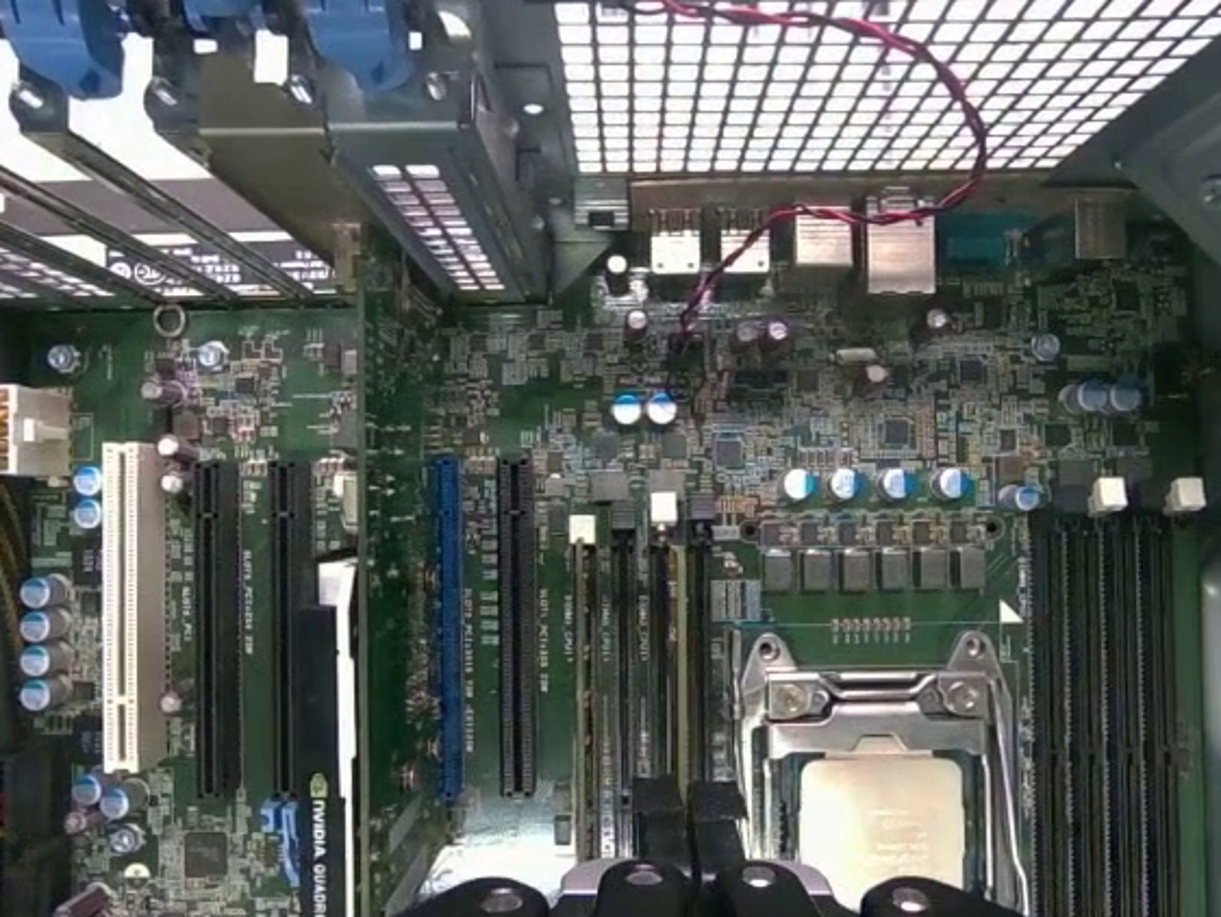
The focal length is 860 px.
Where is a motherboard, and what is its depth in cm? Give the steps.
Pixel: (837, 550)
Edges: (53, 617), (1193, 593)
Size in pixels = √((1193 - 53)² + (617 - 593)²) = 1140 px
Real size ≈ 31.1 cm
Distance = focal length × real size / size in pixels = 860 × 31.1 / 1140 = 23.5 cm
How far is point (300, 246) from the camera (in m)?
0.19
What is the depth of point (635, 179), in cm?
20.2
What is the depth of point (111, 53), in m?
0.12
